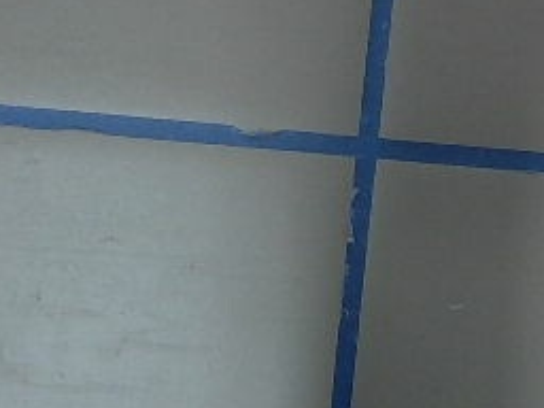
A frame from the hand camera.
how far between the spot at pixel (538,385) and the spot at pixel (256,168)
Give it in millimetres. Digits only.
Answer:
176
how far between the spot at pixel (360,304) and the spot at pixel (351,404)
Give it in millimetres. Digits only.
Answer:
50
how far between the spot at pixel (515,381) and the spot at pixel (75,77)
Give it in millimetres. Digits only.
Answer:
259
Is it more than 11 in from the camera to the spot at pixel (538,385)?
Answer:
Yes
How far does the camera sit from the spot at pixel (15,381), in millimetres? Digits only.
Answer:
482
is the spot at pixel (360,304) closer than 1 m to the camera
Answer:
Yes
